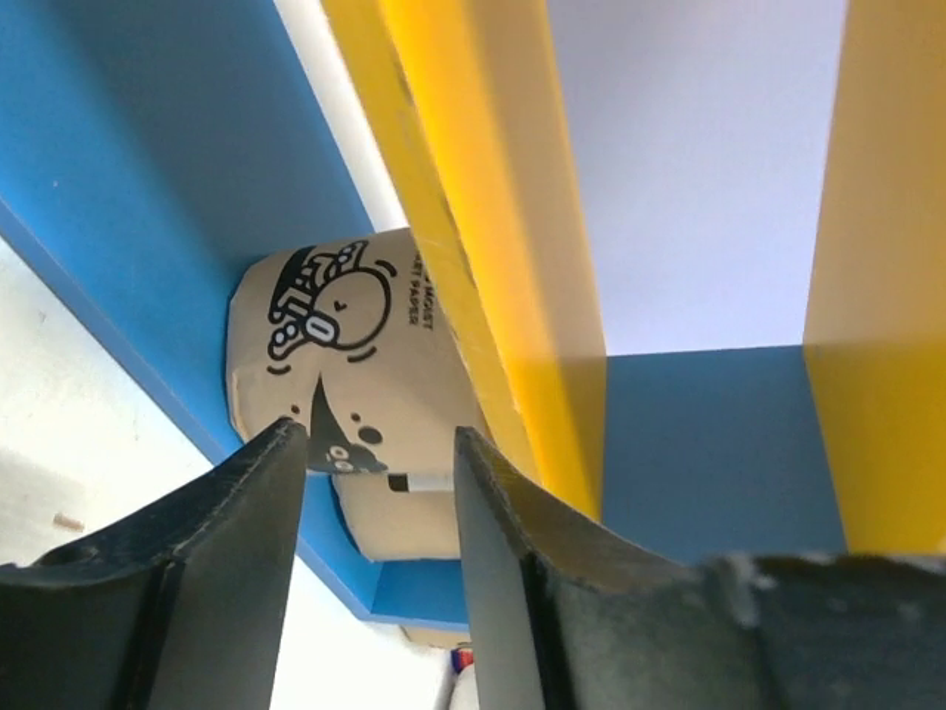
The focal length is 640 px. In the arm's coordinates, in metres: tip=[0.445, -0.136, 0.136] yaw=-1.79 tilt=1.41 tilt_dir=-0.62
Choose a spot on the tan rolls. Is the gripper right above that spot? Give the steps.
Tan rolls: at (352, 340)
Spot straight below the gripper: (7, 452)
Offset right in the picture ≈ 0.080 m
Offset up in the picture ≈ 0.051 m
Picture right, in the arm's axes = (cos(yaw), sin(yaw)) = (cos(-1.79), sin(-1.79)) = (-0.217, -0.976)
Picture up, in the arm's axes = (-sin(yaw), cos(yaw)) = (0.976, -0.217)
Move = offset right · picture right + offset up · picture up = 0.080 · (-0.217, -0.976) + 0.051 · (0.976, -0.217) = (0.032, -0.089) m
Target = tip + move = (0.445, -0.136) + (0.032, -0.089) = (0.477, -0.225) m
Distance to move = √(0.032² + (-0.089)²) = 0.095 m
Lined up (within 0.02 m)? 0.095 ≥ 0.02, so no
